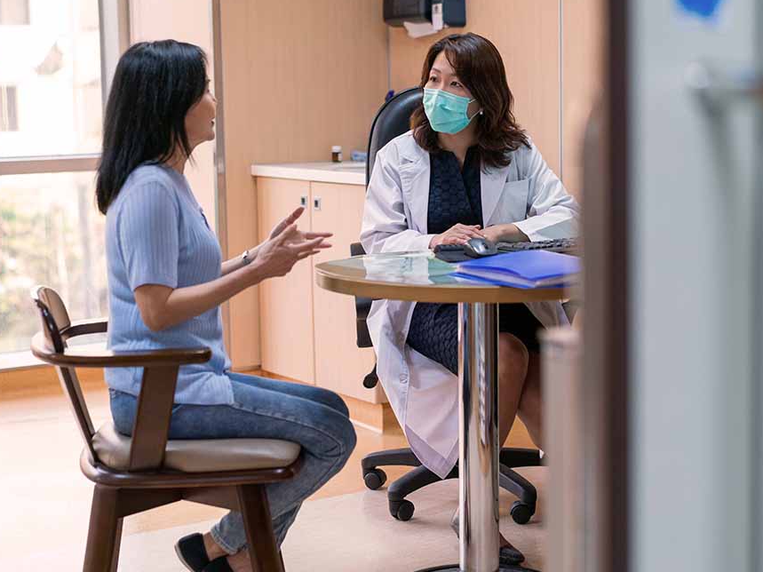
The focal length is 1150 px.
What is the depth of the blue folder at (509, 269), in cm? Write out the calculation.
Opposite edges: (455, 269), (579, 268)
True span ~ 21.2 cm
Span in pixels = sqrt((579 - 455)**2 + (269 - 268)**2) = 124 px
Depth = focal length * true span / span in pixels = 1150 * 21.2 / 124 = 196.6 cm
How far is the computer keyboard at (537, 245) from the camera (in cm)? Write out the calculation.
Opposite edges: (496, 246), (576, 246)
True span ~ 16.0 cm
Span in pixels = 576 - 496 = 80 px
Depth = focal length * true span / span in pixels = 1150 * 16.0 / 80 = 230.0 cm
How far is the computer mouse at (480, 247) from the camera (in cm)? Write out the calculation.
Opposite edges: (464, 250), (496, 245)
True span ~ 6.2 cm
Span in pixels = sqrt((496 - 464)**2 + (250 - 245)**2) = 32 px
Depth = focal length * true span / span in pixels = 1150 * 6.2 / 32 = 222.8 cm
